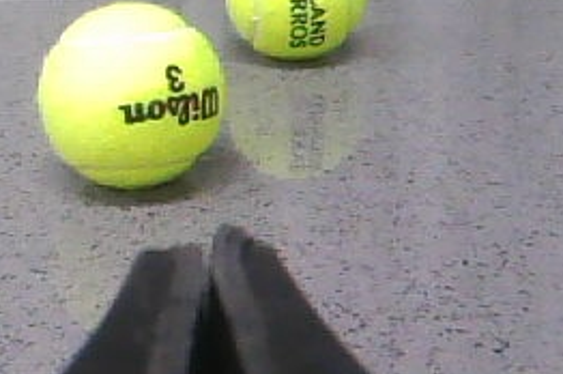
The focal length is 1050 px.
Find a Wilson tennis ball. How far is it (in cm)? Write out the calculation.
Pixel: (132, 84)
Endpoints: (74, 166), (188, 24)
Apparent size = √((188 - 74)² + (166 - 24)²) = 182 px
Physical size ≈ 6.5 cm
Distance = focal length · physical size / apparent size = 1050 · 6.5 / 182 = 37.5 cm
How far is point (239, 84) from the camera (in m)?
0.497
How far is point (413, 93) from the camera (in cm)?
47.6
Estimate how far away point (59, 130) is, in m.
0.369
